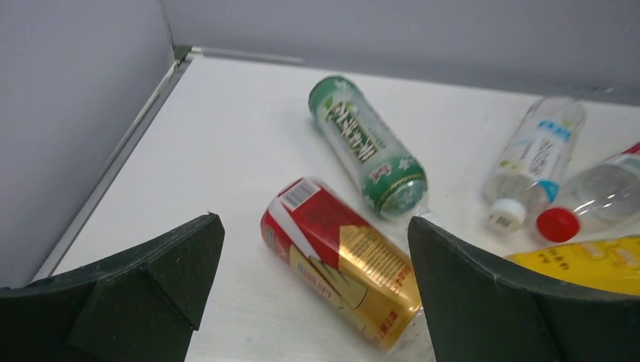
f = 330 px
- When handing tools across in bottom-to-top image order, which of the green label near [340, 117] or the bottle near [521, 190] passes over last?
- the green label
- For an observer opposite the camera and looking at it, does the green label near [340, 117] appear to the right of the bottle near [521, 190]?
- yes
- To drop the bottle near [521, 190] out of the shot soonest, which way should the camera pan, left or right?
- left
